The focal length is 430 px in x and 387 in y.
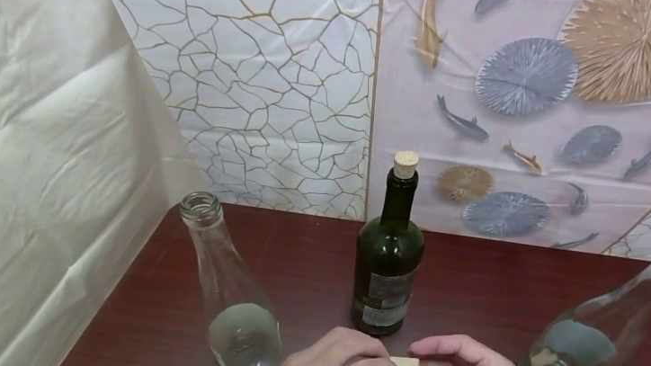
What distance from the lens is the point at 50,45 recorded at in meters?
0.467

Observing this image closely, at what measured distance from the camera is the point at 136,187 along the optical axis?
0.644 meters

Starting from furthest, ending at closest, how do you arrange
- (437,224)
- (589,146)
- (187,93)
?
(437,224) > (187,93) > (589,146)

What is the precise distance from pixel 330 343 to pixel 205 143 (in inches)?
16.02

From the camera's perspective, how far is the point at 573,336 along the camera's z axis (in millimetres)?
432

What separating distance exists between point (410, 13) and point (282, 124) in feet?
0.735

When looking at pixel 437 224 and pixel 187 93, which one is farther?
pixel 437 224

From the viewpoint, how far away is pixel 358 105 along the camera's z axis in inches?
21.98

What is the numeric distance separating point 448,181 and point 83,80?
457mm

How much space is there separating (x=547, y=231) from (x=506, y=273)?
0.314ft

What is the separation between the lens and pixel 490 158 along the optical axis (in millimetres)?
550

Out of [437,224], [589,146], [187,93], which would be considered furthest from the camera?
[437,224]

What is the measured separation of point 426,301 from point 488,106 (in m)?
0.314

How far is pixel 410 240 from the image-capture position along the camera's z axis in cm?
45.1

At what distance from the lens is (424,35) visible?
46.1cm

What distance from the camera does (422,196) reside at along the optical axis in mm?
659

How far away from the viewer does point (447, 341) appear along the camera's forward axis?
0.373m

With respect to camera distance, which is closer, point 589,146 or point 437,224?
point 589,146

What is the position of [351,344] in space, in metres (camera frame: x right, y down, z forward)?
(0.021, 0.146, 0.341)

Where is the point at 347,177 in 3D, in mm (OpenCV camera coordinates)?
(33, -8, 654)

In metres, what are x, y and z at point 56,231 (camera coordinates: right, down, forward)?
(-0.293, 0.061, 0.496)

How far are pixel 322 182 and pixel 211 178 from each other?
19.2 cm
